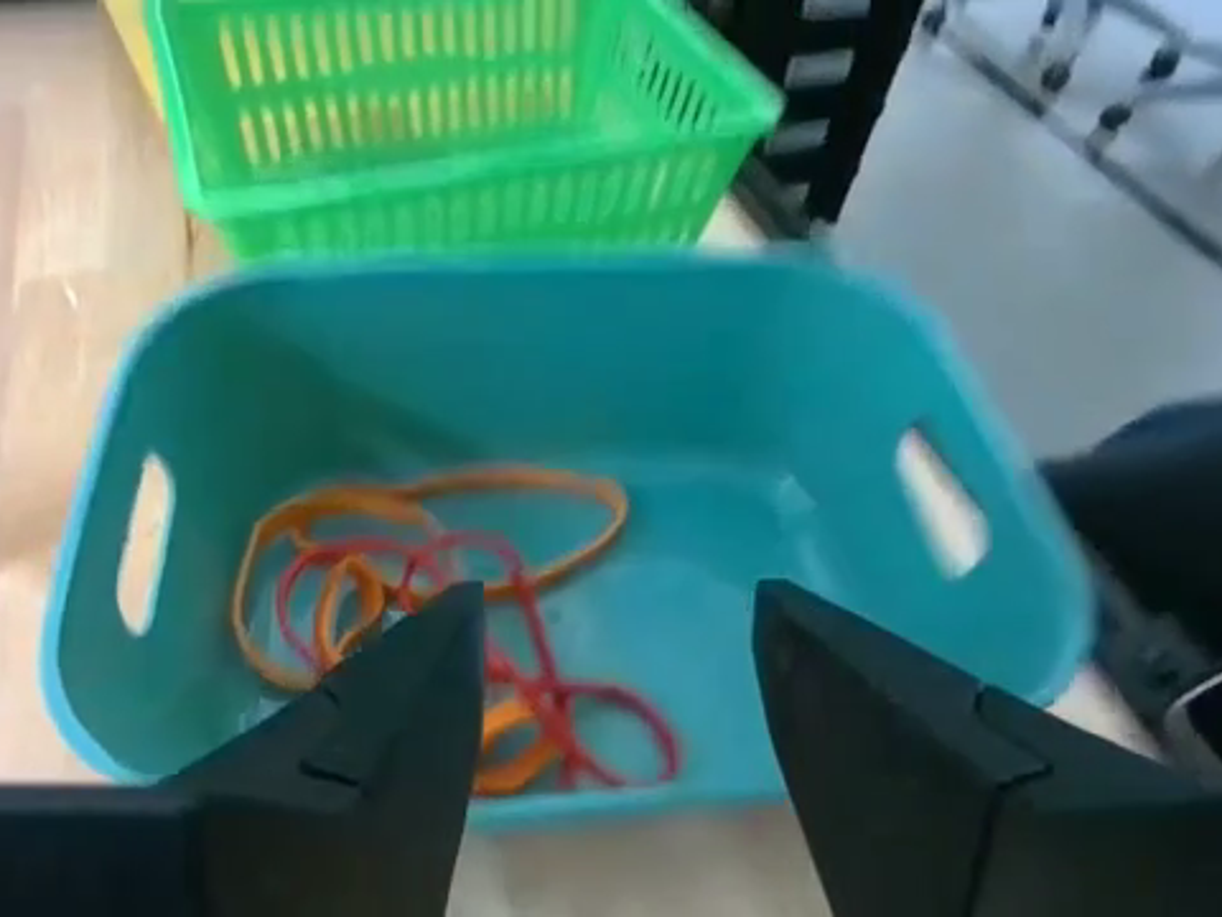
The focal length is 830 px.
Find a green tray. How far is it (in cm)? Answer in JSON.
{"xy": [395, 126], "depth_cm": 28.2}
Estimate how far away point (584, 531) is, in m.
0.192
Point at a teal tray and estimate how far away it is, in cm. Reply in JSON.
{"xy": [729, 380], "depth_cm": 18.3}
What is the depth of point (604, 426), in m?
0.192
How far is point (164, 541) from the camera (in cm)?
14.8
